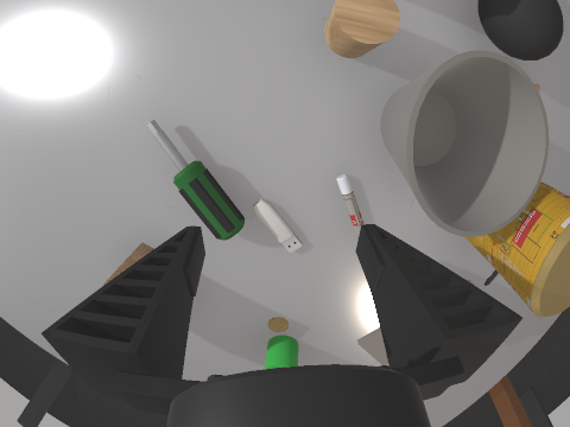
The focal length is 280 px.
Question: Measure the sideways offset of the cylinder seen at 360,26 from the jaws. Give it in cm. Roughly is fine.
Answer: Right 4 cm

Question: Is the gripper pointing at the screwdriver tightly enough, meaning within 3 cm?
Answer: No

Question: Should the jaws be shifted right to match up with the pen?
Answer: Yes

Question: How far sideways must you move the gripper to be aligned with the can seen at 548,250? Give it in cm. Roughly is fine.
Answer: Right 14 cm

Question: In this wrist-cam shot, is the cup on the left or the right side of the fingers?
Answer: Right

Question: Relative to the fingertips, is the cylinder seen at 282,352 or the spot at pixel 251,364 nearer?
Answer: The cylinder seen at 282,352

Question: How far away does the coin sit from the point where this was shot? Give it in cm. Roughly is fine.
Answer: 26 cm

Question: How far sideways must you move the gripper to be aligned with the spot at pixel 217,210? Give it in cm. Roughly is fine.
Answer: Left 4 cm

